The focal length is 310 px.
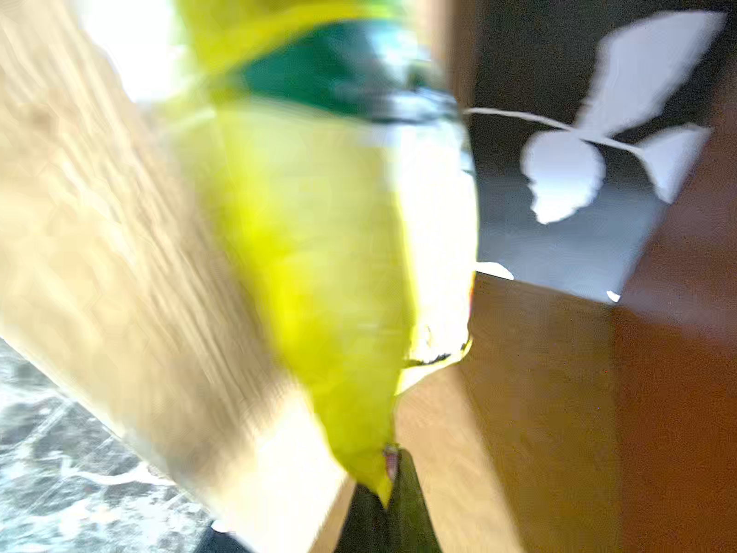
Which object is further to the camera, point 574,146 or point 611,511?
point 574,146

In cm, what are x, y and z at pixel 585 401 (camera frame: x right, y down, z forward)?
(14.8, 7.9, 20.1)

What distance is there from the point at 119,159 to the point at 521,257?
1.270 feet

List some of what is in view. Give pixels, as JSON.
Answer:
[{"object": "fertilizer bag", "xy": [327, 240]}]

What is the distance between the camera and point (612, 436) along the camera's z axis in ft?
0.598

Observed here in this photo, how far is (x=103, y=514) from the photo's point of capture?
9.36 inches

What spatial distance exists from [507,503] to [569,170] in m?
0.257

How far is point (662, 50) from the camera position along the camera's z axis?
197 mm

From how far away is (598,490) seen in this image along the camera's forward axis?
0.163m

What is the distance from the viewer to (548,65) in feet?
0.757

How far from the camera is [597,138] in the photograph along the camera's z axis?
247 millimetres

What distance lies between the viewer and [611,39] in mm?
205

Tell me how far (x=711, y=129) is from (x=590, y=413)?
0.199 metres

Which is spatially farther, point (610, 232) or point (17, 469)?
point (610, 232)

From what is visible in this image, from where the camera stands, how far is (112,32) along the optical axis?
0.050 metres

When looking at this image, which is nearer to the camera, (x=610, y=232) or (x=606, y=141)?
(x=606, y=141)

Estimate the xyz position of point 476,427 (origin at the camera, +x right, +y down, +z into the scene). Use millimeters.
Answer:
(71, 92, 196)

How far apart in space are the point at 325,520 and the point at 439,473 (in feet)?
0.223
